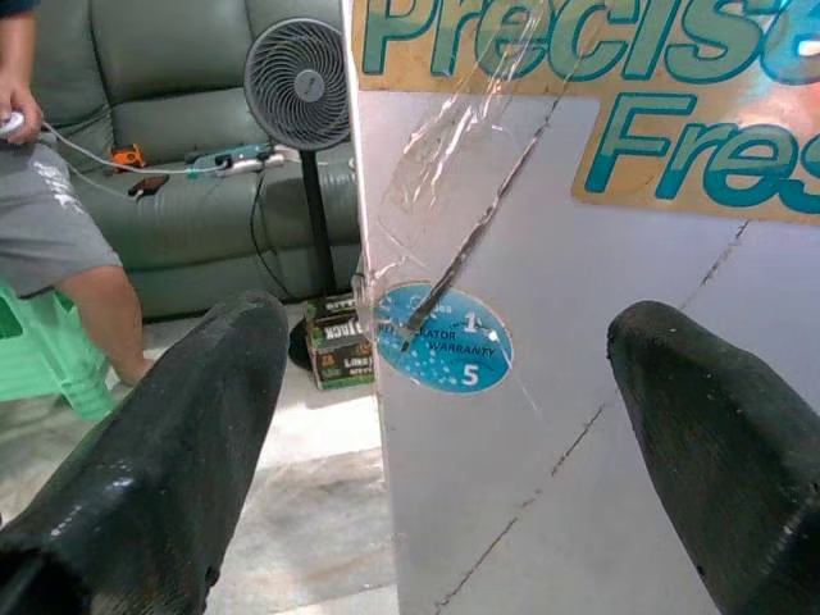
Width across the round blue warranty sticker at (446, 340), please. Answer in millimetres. 74 millimetres
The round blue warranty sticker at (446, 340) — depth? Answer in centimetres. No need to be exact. 28 centimetres
